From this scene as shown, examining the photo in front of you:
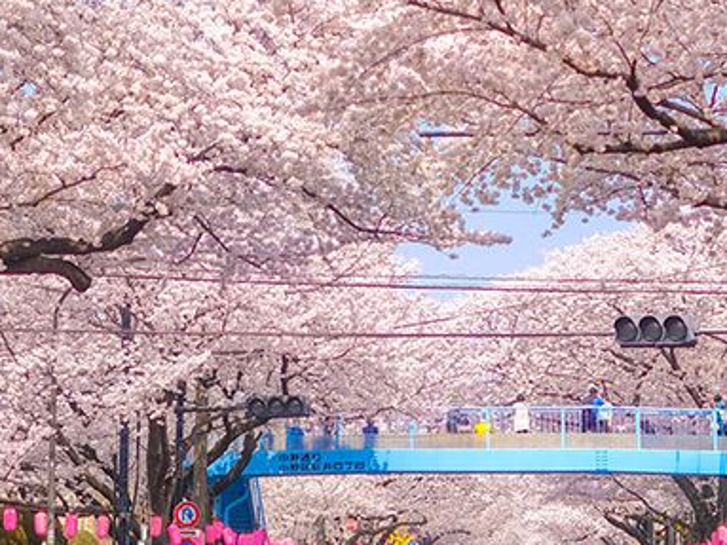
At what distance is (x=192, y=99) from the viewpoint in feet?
95.0

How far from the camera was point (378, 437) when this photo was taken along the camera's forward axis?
77.8m

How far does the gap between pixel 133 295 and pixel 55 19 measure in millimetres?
27604

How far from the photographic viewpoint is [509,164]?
1043 inches

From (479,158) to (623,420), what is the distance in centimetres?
5421

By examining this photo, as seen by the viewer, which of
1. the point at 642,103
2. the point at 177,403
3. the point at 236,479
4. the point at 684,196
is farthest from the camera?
the point at 236,479

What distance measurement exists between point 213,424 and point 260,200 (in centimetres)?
2975

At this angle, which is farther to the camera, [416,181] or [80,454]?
[80,454]

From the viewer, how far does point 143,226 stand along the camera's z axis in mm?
29939

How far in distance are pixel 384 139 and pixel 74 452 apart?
3539cm

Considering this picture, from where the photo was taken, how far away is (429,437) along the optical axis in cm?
7818

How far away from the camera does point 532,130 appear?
2546cm

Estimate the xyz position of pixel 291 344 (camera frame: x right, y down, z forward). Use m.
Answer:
(-1.89, 1.88, 60.54)

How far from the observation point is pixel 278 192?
30.9 m

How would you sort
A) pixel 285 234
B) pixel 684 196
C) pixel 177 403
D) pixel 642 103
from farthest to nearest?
1. pixel 177 403
2. pixel 285 234
3. pixel 684 196
4. pixel 642 103

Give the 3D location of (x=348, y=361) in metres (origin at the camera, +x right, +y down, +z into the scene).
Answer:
(-0.42, 2.49, 64.59)

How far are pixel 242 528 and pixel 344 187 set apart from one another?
48.7 meters

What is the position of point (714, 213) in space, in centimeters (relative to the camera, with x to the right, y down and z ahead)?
(463, -78, 3057)

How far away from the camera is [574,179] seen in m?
26.6

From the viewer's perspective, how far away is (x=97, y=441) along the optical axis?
199 feet

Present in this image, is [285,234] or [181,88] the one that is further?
[285,234]

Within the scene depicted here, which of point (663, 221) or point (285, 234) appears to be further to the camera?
point (285, 234)

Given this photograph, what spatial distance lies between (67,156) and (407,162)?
4.63 meters
